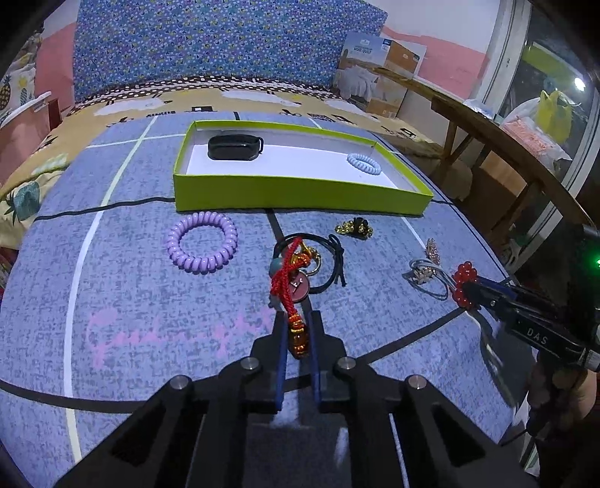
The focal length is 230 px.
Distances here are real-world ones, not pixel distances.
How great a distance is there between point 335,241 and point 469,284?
13.8 cm

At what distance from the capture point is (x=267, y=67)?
3.433 feet

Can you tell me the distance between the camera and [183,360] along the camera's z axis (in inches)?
3.98

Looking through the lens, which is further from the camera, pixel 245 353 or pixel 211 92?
pixel 211 92

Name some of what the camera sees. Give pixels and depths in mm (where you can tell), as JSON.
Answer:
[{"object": "green tray", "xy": [300, 195], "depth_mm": 193}, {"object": "black band", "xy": [234, 147]}, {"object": "purple coil tie", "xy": [203, 248]}, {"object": "floral headboard", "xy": [225, 41]}, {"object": "red cord charm", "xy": [285, 289]}, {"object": "pale blue coil tie", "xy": [363, 162]}]

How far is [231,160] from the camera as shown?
0.24 meters

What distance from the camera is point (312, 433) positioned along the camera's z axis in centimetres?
9.0

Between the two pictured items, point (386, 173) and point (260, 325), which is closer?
point (260, 325)

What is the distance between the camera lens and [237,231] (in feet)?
0.56

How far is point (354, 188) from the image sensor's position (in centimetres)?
20.1

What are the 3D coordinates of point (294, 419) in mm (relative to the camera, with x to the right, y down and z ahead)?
(-1, 80, 94)

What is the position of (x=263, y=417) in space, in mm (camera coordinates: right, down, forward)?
(-16, 77, 91)

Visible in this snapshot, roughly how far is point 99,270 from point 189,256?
0.230 feet

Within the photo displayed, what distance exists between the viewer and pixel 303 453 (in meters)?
0.08

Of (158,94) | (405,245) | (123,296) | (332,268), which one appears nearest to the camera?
(123,296)

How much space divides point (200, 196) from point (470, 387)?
0.26 m

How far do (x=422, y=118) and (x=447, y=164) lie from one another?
0.64 meters

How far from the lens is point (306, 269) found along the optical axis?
6.29 inches
